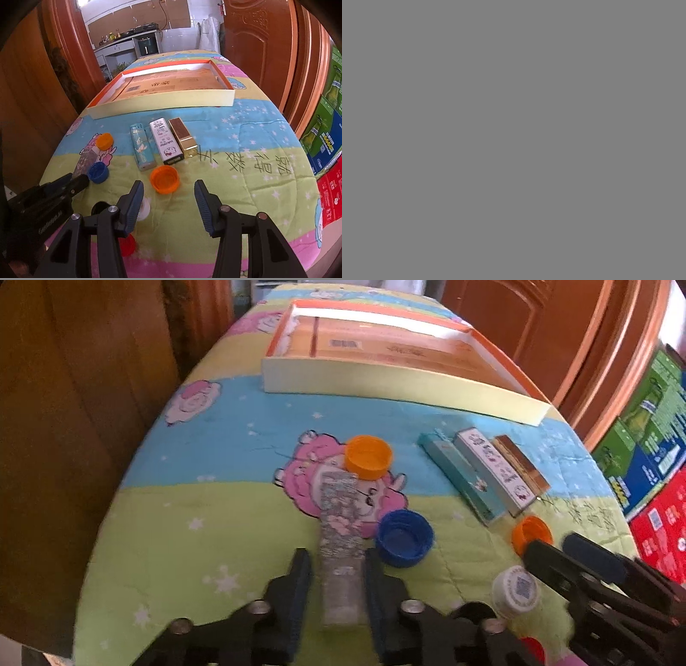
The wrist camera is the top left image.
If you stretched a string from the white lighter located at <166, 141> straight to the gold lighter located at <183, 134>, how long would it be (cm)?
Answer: 2.2 centimetres
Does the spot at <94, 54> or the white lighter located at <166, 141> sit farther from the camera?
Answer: the spot at <94, 54>
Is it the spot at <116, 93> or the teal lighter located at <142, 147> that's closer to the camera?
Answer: the teal lighter located at <142, 147>
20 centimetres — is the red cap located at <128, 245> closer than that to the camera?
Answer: yes
